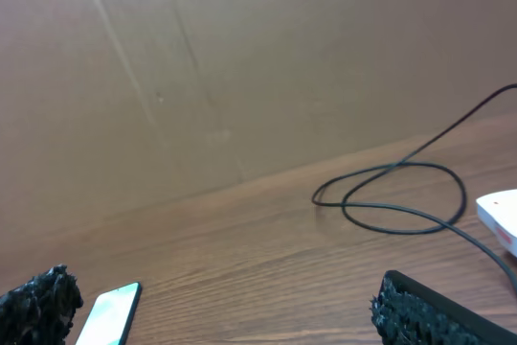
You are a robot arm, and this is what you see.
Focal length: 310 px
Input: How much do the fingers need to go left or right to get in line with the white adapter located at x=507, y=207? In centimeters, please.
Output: From here, 28.4 cm right.
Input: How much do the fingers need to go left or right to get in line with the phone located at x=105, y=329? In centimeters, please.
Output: From here, 16.5 cm left.
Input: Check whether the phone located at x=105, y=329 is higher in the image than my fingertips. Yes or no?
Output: No.
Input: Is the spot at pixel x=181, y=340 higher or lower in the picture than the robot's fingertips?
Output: In the picture, the spot at pixel x=181, y=340 appears lower than the robot's fingertips.
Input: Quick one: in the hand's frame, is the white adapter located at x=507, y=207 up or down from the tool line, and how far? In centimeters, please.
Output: You'd move 9.3 cm down.
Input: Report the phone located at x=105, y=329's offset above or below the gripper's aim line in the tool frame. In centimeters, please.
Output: Go 28.7 cm down.
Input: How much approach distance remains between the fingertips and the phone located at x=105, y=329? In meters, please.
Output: 0.211 m along the approach axis.
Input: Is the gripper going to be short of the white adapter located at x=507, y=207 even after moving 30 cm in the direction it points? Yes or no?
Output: No.
